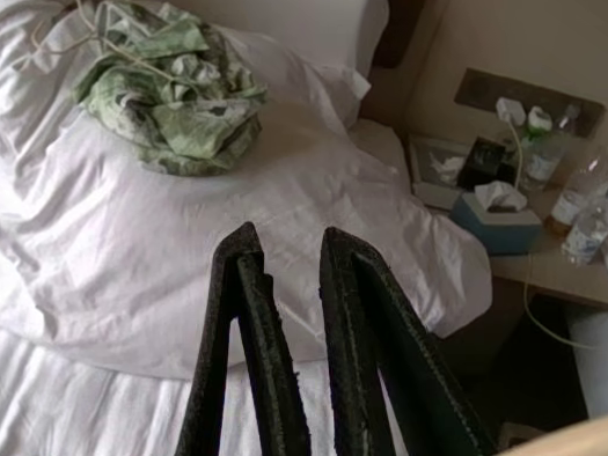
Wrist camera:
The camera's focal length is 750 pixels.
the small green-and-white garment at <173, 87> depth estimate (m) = 1.0
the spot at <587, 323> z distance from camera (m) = 1.7
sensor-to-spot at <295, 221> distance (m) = 1.1
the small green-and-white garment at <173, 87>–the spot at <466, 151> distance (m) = 1.0
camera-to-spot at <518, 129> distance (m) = 1.8
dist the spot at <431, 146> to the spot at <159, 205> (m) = 1.0
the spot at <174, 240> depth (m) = 1.0
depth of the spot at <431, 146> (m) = 1.9
